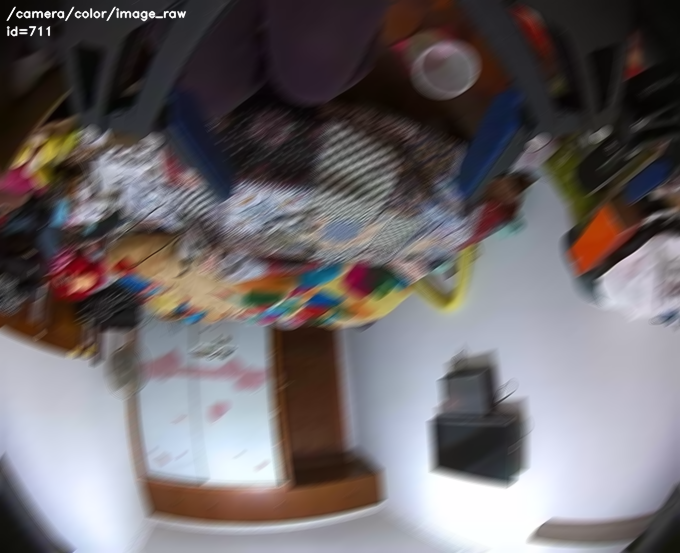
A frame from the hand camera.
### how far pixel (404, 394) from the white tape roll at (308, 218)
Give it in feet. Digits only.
6.5

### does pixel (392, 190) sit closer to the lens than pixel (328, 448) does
Yes

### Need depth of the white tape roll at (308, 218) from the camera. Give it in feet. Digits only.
2.1

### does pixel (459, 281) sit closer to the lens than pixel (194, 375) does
Yes

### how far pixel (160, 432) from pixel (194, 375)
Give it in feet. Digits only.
2.5

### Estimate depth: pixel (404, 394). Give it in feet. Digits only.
6.9

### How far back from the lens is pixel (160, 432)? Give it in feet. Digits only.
5.5

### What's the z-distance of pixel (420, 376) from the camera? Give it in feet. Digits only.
6.4

